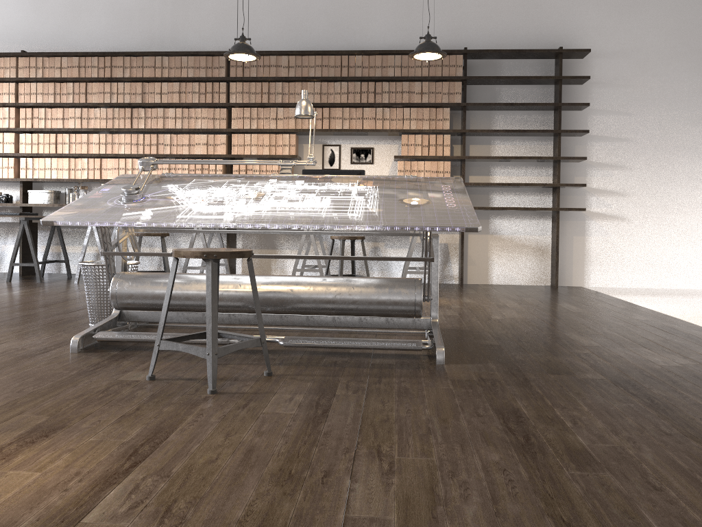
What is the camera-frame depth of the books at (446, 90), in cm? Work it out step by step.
Opposite edges: (445, 81), (445, 103)
True size parallel to the image plane: about 22.4 cm
Size in the image = 103 - 81 = 22 px
Focal length: about 610 px
Distance = focal length * true size / size in the image = 610 * 22.4 / 22 = 621.1 cm
